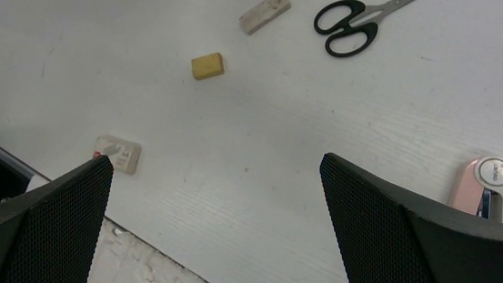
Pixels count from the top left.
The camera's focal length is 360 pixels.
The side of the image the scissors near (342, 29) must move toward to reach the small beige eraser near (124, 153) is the left.
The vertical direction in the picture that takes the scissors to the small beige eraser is down.
